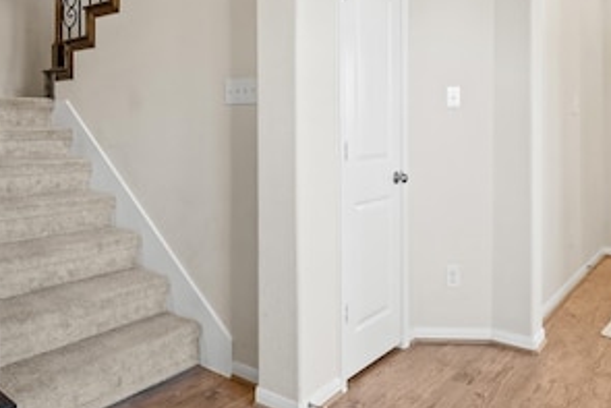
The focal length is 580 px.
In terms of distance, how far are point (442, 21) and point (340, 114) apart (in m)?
1.09

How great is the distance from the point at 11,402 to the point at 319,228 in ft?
4.57

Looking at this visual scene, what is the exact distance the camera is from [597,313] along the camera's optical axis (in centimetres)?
420

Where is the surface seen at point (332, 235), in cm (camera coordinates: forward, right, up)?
(267, 10, -13)

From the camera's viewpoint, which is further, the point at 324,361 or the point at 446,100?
the point at 446,100

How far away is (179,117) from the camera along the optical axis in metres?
2.95

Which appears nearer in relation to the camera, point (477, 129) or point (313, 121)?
point (313, 121)

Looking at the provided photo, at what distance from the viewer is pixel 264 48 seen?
2.44 metres

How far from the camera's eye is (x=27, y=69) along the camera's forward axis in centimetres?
488

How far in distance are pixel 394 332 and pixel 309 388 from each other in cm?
89

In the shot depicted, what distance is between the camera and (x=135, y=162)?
3175mm

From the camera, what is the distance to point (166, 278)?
10.1 feet

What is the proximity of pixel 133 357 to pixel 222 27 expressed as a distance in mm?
1603

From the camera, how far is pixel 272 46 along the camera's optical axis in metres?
2.41

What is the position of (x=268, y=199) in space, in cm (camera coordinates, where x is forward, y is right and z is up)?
(252, -18, 3)

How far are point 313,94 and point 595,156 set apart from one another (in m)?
3.83

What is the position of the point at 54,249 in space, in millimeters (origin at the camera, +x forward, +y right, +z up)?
(2818, -1284, -235)

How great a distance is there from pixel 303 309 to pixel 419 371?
0.90 m

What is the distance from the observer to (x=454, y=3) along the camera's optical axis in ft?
10.9

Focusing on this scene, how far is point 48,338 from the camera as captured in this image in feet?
8.19

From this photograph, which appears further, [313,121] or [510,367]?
[510,367]
